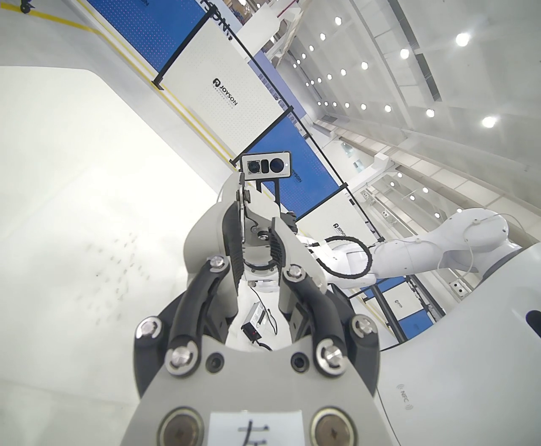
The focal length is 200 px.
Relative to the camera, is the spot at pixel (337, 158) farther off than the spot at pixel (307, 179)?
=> Yep
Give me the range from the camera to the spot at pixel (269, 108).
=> 2.65 meters
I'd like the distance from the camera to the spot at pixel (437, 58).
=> 5.93 meters
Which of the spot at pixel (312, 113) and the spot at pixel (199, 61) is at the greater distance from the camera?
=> The spot at pixel (312, 113)
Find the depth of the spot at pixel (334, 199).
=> 3.30 meters
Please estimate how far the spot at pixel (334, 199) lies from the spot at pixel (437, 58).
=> 7.21 meters
